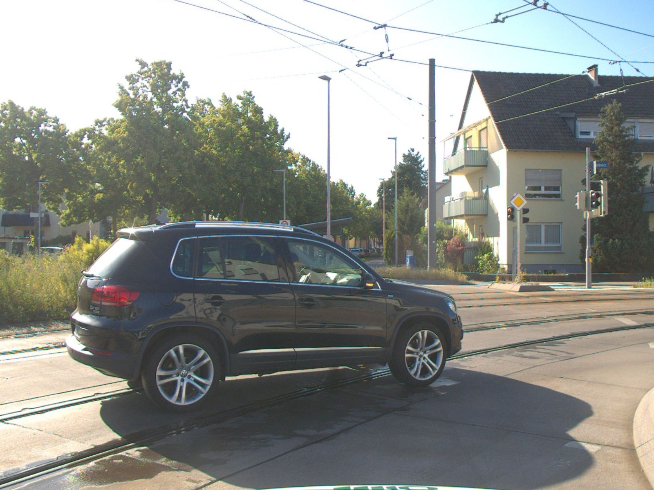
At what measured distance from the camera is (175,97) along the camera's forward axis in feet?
149

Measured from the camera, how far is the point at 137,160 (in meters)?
42.7

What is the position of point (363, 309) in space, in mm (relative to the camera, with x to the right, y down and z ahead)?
(375, 623, 6716)

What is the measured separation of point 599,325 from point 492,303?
14.6 feet

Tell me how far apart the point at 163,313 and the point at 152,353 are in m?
0.34

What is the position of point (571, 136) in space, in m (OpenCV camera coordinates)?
(13.46, -5.71, 35.85)

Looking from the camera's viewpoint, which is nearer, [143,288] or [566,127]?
[143,288]

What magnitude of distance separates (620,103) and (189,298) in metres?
31.4

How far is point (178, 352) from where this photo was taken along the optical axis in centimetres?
595

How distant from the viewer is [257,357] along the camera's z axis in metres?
6.22

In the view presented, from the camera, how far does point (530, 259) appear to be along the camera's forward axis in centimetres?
3529

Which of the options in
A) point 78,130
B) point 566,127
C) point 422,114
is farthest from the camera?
point 78,130

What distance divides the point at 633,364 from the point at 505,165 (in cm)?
2821

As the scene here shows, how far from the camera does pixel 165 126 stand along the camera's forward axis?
149 feet

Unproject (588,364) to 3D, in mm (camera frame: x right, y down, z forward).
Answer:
(3388, 1470, 8432)

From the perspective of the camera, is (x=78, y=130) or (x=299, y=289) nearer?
(x=299, y=289)

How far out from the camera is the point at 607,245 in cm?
3072

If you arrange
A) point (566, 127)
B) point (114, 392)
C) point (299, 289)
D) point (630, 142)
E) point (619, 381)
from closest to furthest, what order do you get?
point (114, 392)
point (299, 289)
point (619, 381)
point (630, 142)
point (566, 127)

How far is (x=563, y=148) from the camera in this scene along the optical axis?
115 ft

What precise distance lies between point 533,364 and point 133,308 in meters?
5.13

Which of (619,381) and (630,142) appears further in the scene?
(630,142)

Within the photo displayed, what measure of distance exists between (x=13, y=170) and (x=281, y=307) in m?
44.6

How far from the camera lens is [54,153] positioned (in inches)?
1786
